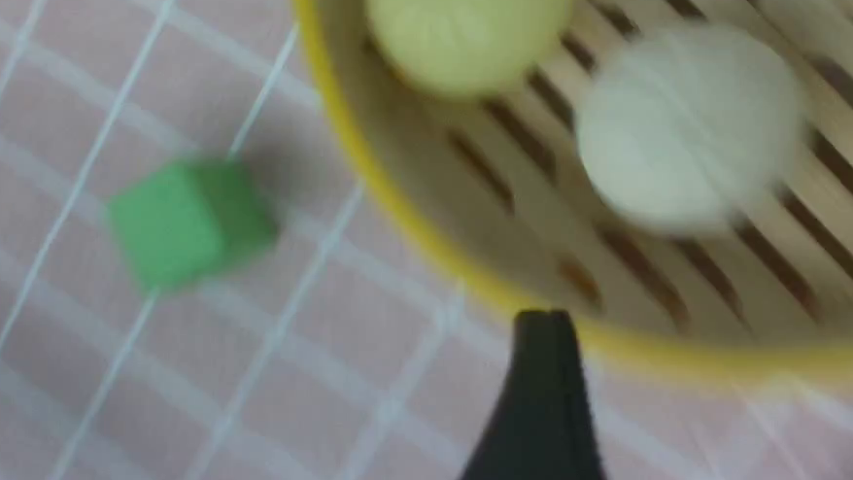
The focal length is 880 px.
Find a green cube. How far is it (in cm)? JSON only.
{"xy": [191, 222], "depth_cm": 26.8}
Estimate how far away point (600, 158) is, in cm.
21.4
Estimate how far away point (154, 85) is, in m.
0.305
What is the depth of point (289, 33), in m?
0.291
